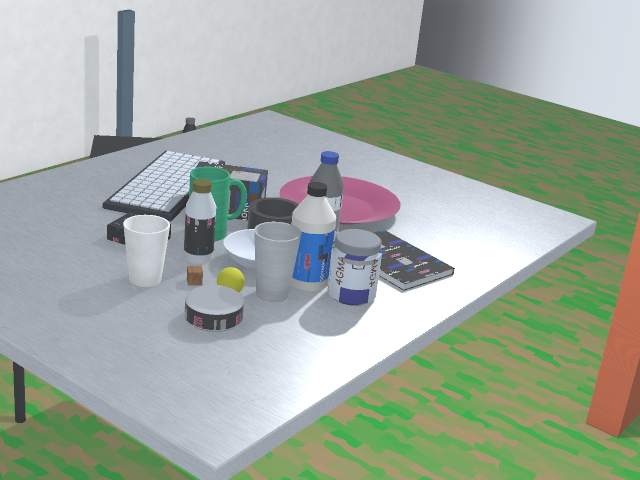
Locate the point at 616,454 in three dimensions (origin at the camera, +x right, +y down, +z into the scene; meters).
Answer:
(0.845, 0.611, 2.795)

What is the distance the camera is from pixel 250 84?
208.00 inches

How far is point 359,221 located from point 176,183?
35.4 centimetres

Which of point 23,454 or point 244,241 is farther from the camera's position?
point 23,454

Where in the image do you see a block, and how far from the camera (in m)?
[194,275], 1.515 m

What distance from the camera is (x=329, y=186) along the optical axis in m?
1.634

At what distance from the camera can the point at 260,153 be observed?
2091 mm

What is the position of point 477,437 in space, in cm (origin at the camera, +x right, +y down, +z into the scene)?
(45.0, 56.4, 280.3)

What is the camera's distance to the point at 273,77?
5.425m

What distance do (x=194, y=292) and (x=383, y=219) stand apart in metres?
0.469

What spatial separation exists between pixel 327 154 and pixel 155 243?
1.125 feet

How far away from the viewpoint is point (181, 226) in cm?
171.5

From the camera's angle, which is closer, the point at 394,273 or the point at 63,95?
the point at 394,273

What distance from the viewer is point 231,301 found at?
1.414 m

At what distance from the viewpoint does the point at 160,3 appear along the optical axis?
14.944ft

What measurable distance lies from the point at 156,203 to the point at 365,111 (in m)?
3.905

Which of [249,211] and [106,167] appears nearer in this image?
[249,211]

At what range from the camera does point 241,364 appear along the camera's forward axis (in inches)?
52.35
